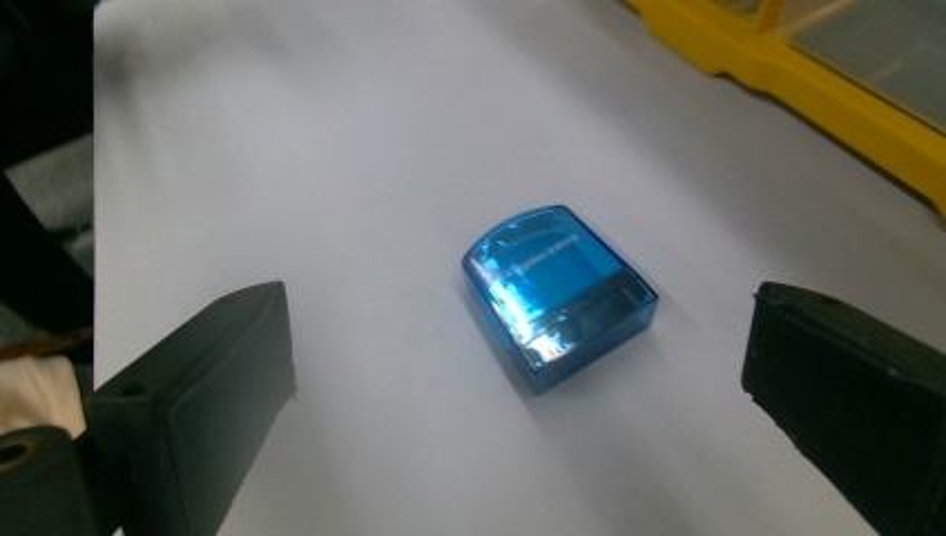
width of the case in scene ... 5 cm
